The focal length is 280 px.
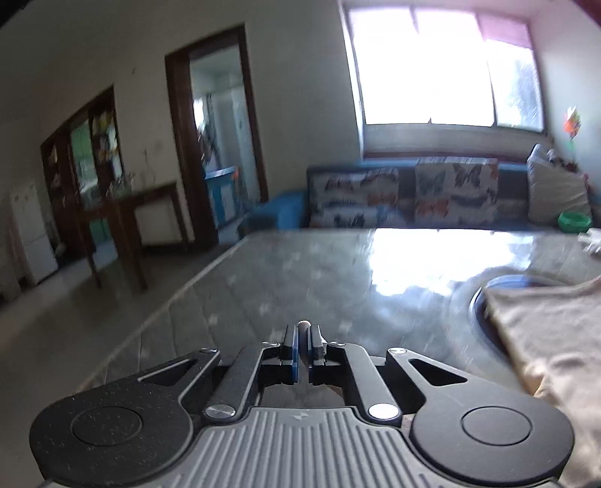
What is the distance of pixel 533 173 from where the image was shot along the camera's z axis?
4.642ft

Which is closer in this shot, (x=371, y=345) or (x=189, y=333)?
(x=371, y=345)

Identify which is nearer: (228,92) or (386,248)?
(386,248)

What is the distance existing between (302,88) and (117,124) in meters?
2.134

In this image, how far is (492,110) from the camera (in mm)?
2022

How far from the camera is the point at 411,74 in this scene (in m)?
2.140

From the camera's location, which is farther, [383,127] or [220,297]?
[383,127]

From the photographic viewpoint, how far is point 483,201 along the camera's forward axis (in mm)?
1552

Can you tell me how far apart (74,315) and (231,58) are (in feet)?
9.378

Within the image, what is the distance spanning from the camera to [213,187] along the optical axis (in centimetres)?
319.3

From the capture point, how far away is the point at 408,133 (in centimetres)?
226.5

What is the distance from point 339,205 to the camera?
5.878 feet

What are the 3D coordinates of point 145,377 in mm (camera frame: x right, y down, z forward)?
(-50, 36, 73)

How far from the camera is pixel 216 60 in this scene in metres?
2.209

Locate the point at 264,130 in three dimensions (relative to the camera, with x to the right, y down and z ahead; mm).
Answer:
(-303, -1054, 2029)

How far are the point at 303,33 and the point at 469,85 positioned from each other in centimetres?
171.9

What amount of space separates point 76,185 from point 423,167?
4.490 meters

